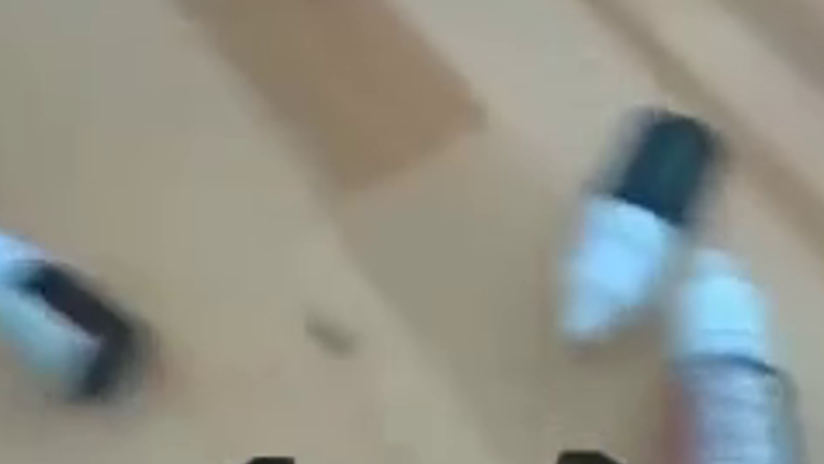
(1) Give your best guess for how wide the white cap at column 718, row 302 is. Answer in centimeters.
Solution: About 1.5 centimeters across.
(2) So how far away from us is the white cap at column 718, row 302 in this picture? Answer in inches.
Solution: About 7.7 inches.
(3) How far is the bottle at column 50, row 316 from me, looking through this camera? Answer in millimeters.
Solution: The bottle at column 50, row 316 sits about 203 millimeters away.
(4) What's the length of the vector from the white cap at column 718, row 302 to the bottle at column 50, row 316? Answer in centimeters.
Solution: I'd say 11.9 centimeters.
